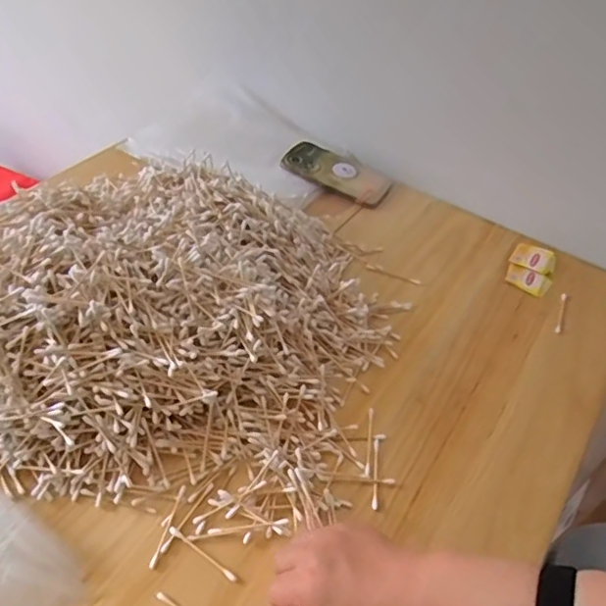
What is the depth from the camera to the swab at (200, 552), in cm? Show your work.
Opposite edges: (169, 528), (237, 581)
Actual span across the view ≈ 7.3 cm
Span in pixels = √((237 − 169)² + (581 − 528)²) = 86 px
Focal length ≈ 560 px
Depth = focal length × actual span ÷ span in pixels = 560 × 7.3 ÷ 86 = 47.5 cm
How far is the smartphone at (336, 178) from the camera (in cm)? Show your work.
Opposite edges: (287, 151), (387, 194)
Actual span across the view ≈ 16.3 cm
Span in pixels = √((387 − 287)² + (194 − 151)²) = 109 px
Depth = focal length × actual span ÷ span in pixels = 560 × 16.3 ÷ 109 = 83.7 cm
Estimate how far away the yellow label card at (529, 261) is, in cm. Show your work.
Opposite edges: (512, 251), (555, 266)
Actual span across the view ≈ 6.0 cm
Span in pixels = √((555 − 512)² + (266 − 251)²) = 46 px
Depth = focal length × actual span ÷ span in pixels = 560 × 6.0 ÷ 46 = 73.0 cm
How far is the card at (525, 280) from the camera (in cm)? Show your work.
Opposite edges: (506, 272), (548, 289)
Actual span across the view ≈ 5.9 cm
Span in pixels = √((548 − 506)² + (289 − 272)²) = 45 px
Depth = focal length × actual span ÷ span in pixels = 560 × 5.9 ÷ 45 = 73.4 cm
